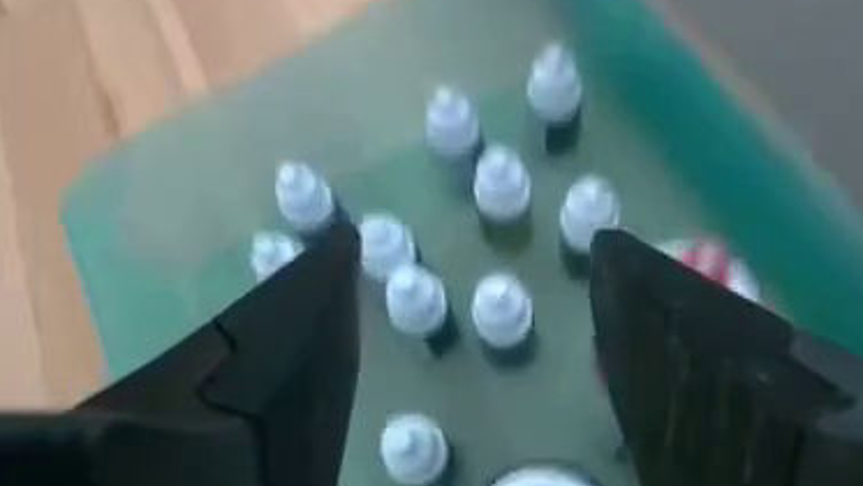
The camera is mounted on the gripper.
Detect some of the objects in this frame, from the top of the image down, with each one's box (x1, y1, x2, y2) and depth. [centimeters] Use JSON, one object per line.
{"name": "small white-capped bottle", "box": [528, 42, 583, 155], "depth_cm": 24.6}
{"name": "small white-capped bottle", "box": [426, 86, 484, 192], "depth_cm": 24.8}
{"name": "small white-capped bottle", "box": [472, 143, 532, 252], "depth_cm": 23.2}
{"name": "white blue round object", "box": [474, 143, 532, 222], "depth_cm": 23.2}
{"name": "small white-capped bottle", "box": [275, 162, 340, 243], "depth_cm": 24.4}
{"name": "small white-capped bottle", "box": [558, 176, 620, 278], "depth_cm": 21.9}
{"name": "small white-capped bottle", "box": [359, 213, 421, 282], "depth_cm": 22.7}
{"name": "small white-capped bottle", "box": [386, 264, 456, 356], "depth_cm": 21.9}
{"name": "small white-capped bottle", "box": [472, 273, 537, 366], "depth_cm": 21.0}

